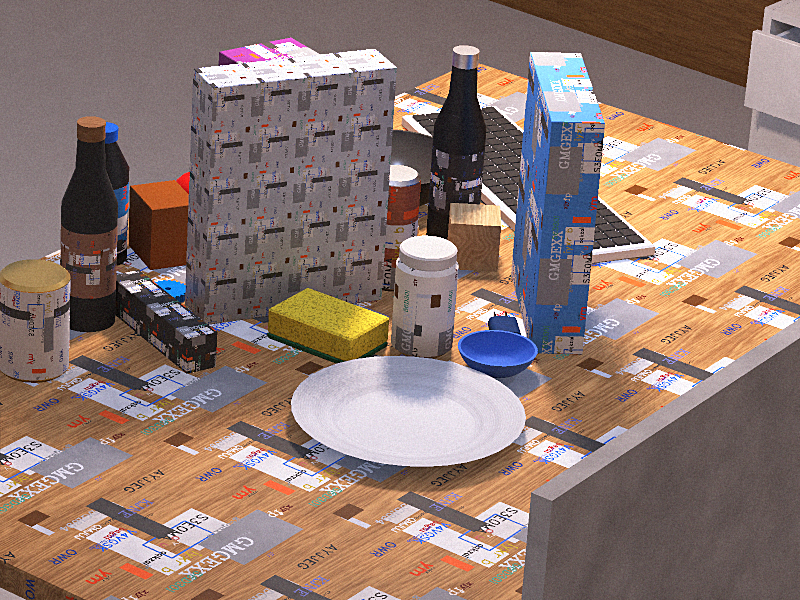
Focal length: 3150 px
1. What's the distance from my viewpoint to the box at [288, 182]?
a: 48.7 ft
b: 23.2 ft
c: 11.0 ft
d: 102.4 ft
c
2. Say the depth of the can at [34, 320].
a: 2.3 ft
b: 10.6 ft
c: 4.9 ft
b
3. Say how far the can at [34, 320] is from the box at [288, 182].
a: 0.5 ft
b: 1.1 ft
b
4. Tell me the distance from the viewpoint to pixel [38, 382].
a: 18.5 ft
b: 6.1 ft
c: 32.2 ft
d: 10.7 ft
d
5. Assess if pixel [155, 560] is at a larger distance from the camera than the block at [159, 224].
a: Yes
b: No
b
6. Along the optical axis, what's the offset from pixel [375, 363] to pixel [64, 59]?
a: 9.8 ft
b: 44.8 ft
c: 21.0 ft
a
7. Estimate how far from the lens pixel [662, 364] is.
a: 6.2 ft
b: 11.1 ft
b
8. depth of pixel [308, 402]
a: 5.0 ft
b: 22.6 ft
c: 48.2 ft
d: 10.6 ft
d
